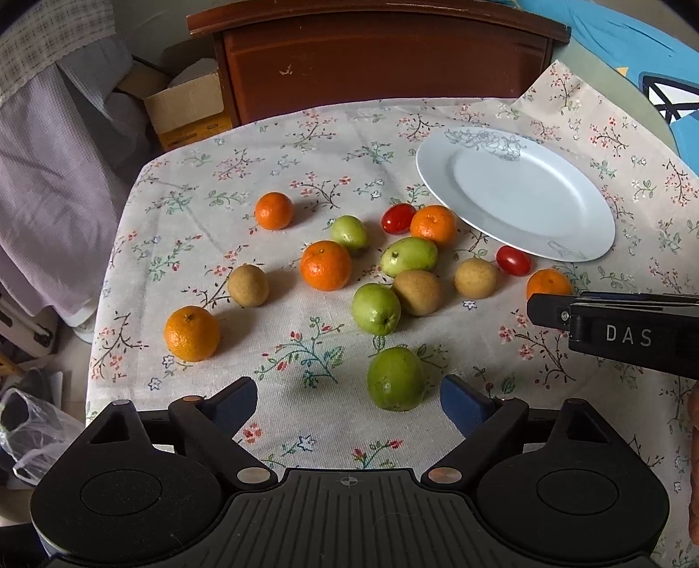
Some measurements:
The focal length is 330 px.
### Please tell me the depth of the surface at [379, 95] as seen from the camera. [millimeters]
The camera is 353 mm from the surface at [379, 95].

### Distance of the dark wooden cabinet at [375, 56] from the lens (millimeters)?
Around 303 mm.

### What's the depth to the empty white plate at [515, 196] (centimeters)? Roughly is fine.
The camera is 26 cm from the empty white plate at [515, 196].

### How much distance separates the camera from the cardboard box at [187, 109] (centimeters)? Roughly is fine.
Maybe 39 cm.

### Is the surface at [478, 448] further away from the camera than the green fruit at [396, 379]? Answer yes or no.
No

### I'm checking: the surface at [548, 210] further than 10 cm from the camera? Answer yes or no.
Yes

